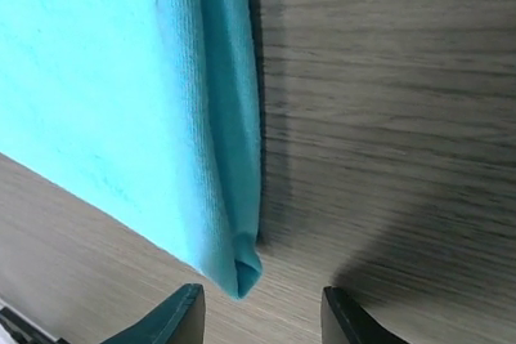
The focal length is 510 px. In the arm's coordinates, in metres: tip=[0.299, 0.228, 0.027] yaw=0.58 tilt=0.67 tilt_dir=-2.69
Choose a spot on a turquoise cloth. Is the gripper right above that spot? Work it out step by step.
Turquoise cloth: pixel (85, 48)
Where the gripper would land: (288, 267)
Gap right in the image ≈ -0.061 m
Gap up in the image ≈ 0.057 m
Image right, in the arm's axes = (cos(yaw), sin(yaw)) = (cos(0.58), sin(0.58)) = (0.836, 0.548)
Image up, in the arm's axes = (-sin(yaw), cos(yaw)) = (-0.548, 0.836)
Move = gap right × image right + gap up × image up = -0.061 × (0.836, 0.548) + 0.057 × (-0.548, 0.836) = (-0.082, 0.014) m
Goal = tip + move = (0.299, 0.228) + (-0.082, 0.014) = (0.217, 0.242) m
Distance to move = √((-0.082)² + 0.014²) = 0.083 m
Lined up (within 0.02 m)? 0.083 ≥ 0.02, so no
